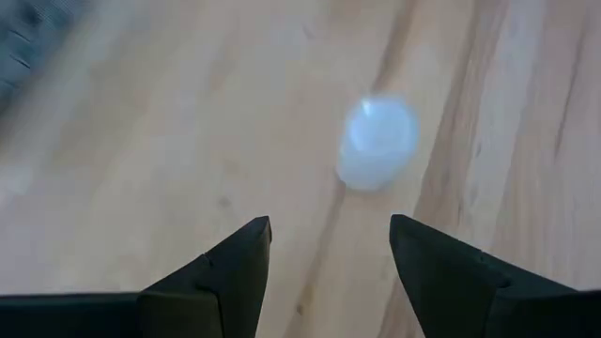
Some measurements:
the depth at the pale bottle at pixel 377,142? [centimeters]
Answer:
19.5 cm
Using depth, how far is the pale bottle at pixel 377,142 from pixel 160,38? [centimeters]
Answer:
17.1 cm
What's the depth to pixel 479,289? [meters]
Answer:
0.062 m
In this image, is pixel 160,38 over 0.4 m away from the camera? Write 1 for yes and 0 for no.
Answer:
0
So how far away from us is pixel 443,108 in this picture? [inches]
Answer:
7.9 in
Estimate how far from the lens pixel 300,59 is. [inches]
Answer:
8.3 in
